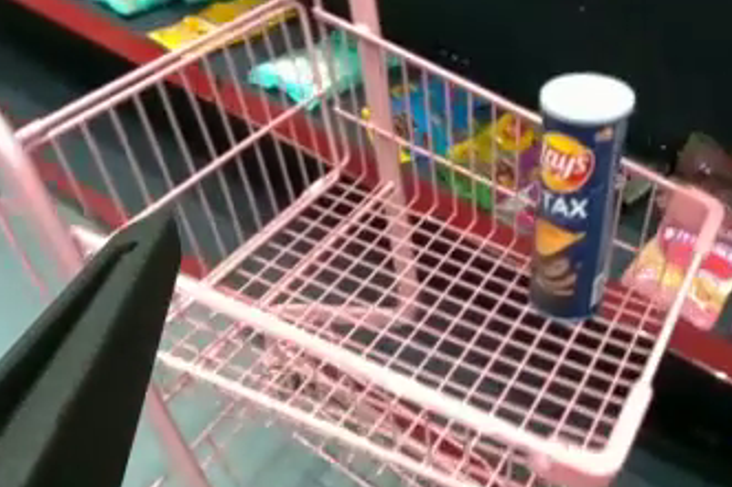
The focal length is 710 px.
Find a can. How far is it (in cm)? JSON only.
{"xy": [578, 195], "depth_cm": 54.9}
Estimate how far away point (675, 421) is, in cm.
115.3
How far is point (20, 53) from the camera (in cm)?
189.0
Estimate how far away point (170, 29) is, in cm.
114.4
